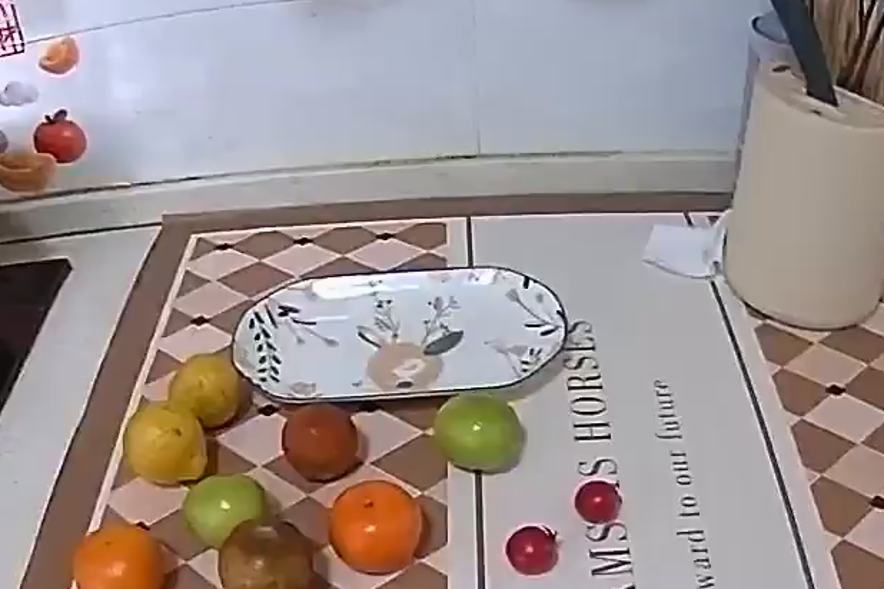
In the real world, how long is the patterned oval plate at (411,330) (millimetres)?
Approximately 282 millimetres.

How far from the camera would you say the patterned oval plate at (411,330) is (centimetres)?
Maybe 76.2 centimetres.

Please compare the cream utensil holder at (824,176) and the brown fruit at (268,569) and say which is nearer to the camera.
That would be the brown fruit.

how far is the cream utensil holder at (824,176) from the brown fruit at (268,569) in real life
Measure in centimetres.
Straight line: 51.7 centimetres.

